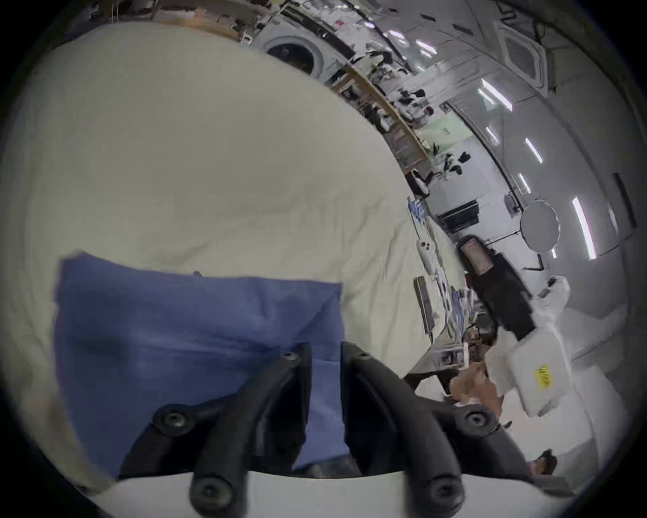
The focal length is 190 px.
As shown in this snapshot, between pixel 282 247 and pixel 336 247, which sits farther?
pixel 336 247

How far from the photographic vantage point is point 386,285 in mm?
322

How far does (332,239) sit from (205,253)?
0.159m

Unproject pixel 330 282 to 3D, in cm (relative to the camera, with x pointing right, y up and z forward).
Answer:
(0.7, -2.6, 22.1)

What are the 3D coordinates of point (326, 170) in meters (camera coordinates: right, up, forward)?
(0.004, 0.152, 0.306)

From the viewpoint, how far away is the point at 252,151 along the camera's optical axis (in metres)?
0.203

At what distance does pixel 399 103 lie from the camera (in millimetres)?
2981

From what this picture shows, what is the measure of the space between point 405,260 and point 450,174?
12.829ft

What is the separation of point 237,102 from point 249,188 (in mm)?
178

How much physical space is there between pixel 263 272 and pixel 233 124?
201mm

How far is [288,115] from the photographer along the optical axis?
0.295 metres

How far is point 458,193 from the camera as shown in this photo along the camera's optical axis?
3.638 meters

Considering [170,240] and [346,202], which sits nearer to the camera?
[170,240]

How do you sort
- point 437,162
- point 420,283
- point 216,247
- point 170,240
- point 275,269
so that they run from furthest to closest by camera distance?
point 437,162, point 420,283, point 275,269, point 216,247, point 170,240

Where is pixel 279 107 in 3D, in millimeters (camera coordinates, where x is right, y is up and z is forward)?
(-84, 292, 286)

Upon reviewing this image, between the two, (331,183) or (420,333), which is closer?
(331,183)

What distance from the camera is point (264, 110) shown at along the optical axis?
25.0 centimetres

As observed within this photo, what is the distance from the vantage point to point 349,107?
70.5 centimetres

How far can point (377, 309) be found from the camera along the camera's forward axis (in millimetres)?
282

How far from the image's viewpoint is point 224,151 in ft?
0.569

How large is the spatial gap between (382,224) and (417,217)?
40.0 cm

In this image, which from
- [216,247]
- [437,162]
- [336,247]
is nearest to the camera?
[216,247]

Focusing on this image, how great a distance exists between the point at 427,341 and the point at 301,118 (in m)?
0.579
